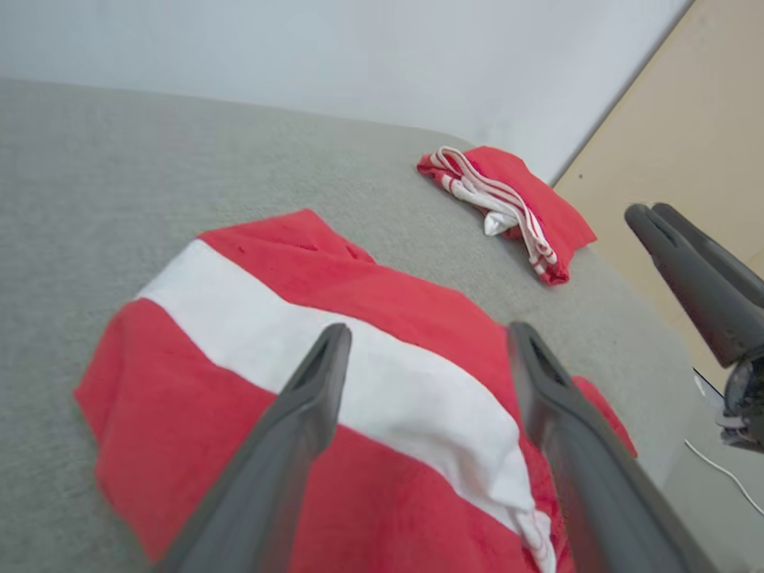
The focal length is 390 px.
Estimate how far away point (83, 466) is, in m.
0.126
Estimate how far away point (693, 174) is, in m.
1.098
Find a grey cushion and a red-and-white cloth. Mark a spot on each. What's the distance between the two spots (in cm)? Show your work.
Grey cushion: pixel (74, 177), depth ≈ 20.8 cm
Red-and-white cloth: pixel (485, 176), depth ≈ 39.9 cm
Gap across the image ≈ 26.2 cm
Depth gap = 39.9 - 20.8 = 19.1 cm
Straight-line distance = √(gap across the image² + depth gap²) = √(26.2² + 19.1²) = 32.4 cm
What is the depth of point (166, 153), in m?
0.256
